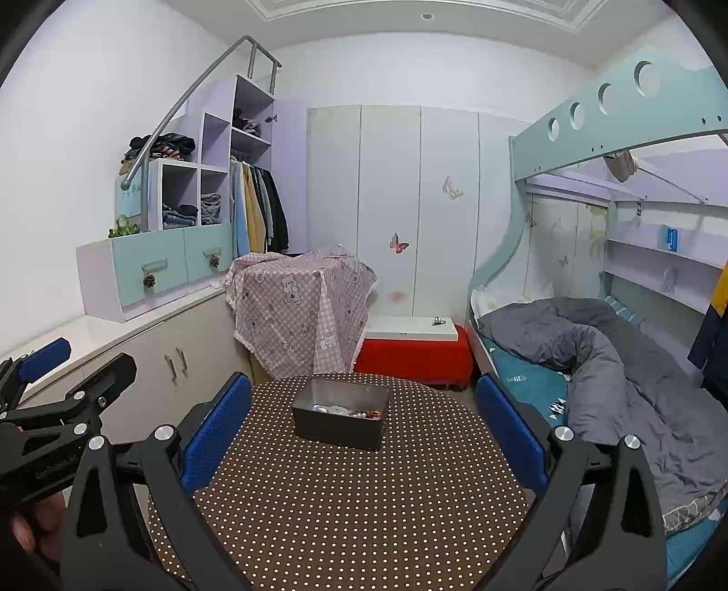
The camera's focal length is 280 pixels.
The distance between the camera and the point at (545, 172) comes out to one hundred eleven centimetres.
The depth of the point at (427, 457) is thirty-seven centimetres.
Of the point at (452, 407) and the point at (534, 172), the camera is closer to the point at (452, 407).
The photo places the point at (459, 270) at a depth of one hundred seventy-eight centimetres.
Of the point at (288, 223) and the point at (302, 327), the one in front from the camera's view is the point at (302, 327).
